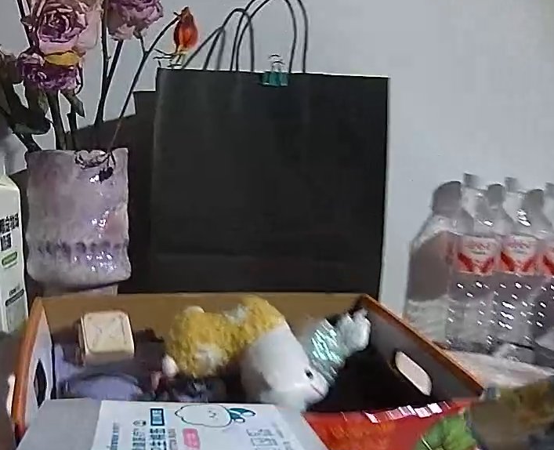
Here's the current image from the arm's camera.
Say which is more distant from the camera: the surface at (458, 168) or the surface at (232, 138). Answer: the surface at (458, 168)
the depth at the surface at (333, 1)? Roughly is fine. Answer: ~68 centimetres
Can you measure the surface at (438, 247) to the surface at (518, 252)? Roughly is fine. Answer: ~11 centimetres
